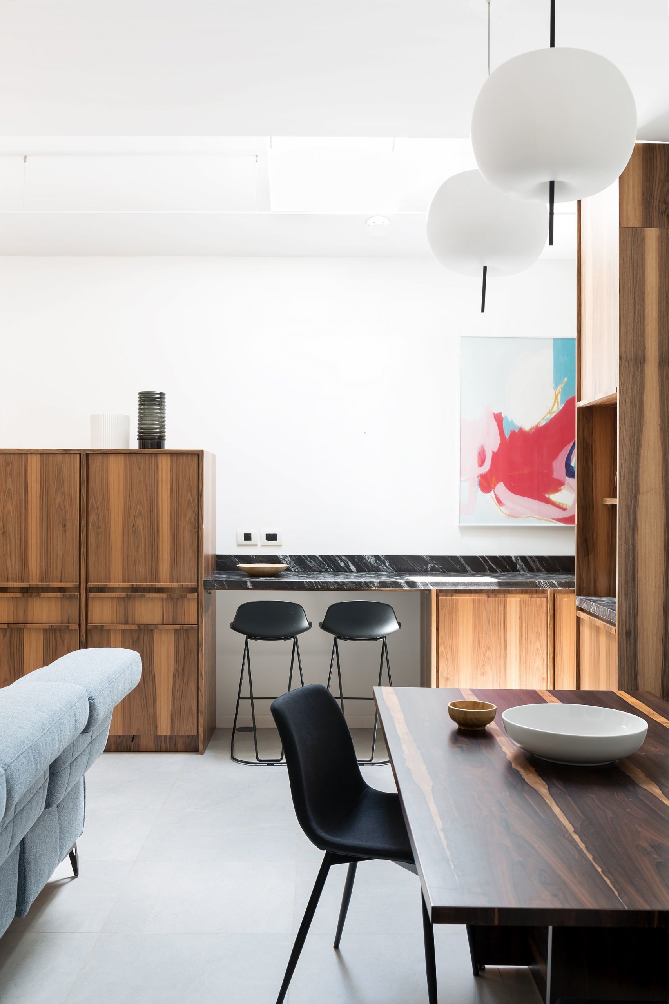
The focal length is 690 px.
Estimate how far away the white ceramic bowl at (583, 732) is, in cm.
153.9
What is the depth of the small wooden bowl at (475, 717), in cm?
177.7
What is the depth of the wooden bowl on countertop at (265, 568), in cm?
410.2
